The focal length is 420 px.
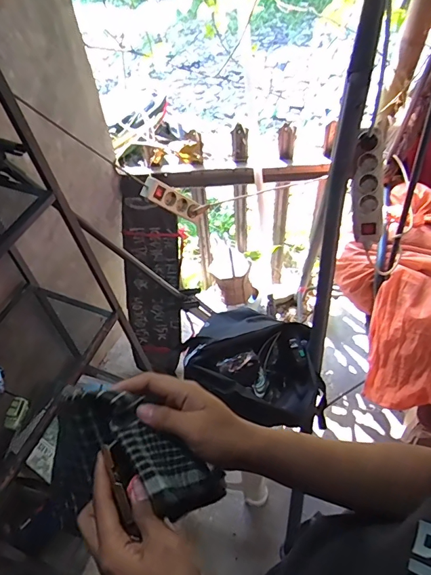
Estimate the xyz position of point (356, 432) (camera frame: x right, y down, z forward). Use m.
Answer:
(0.518, 0.533, 1.523)

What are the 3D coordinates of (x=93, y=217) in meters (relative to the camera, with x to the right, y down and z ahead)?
(-0.415, -0.238, 1.408)

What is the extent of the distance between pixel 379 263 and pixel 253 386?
1.746 feet

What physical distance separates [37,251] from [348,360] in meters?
1.273

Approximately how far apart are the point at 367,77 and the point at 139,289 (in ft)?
3.586

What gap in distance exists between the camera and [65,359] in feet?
4.713

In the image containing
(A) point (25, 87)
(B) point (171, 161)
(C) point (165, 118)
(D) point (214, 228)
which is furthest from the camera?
(D) point (214, 228)

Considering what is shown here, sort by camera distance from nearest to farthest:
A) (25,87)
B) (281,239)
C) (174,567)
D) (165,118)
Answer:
(174,567)
(25,87)
(281,239)
(165,118)

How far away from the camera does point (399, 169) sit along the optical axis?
1362mm

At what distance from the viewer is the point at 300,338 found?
1.080 m

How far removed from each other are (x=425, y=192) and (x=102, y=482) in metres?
1.315

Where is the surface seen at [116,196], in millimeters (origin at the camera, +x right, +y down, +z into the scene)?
(-352, -321, 1474)

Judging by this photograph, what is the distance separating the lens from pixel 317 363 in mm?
1075

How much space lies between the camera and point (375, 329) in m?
1.214

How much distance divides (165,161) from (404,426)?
1.243 meters

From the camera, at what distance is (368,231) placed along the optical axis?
92.9cm

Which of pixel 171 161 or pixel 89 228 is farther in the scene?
pixel 171 161

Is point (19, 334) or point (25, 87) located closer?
point (25, 87)

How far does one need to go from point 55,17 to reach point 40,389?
1.036 meters

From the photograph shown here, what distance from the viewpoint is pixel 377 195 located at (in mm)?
911

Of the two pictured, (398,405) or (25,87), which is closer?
(25,87)

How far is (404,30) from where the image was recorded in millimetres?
1211

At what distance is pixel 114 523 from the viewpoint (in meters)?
0.336
